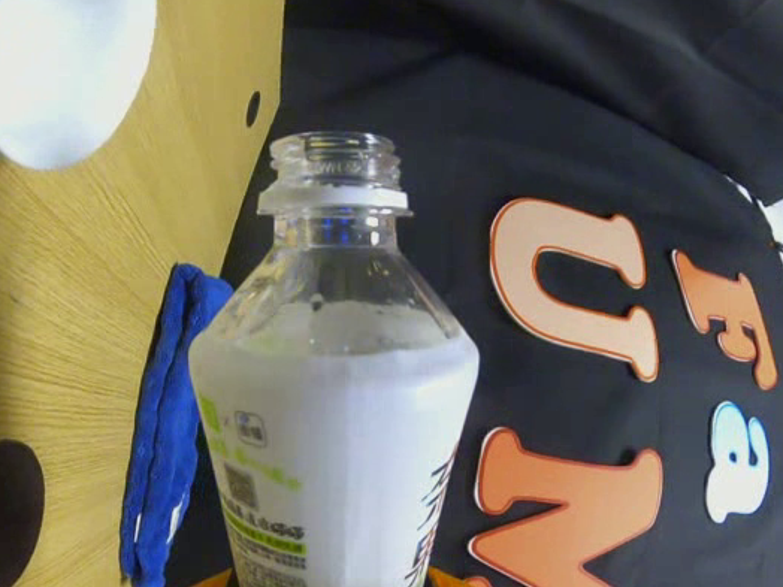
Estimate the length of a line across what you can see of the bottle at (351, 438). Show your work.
Physical size ≈ 5.2 cm
Endpoints: (199, 405), (451, 461)
Size in the image = √((451 − 199)² + (461 − 405)²) = 258 px
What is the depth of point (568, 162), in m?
0.701
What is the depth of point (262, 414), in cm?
8.3
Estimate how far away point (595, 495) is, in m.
0.545
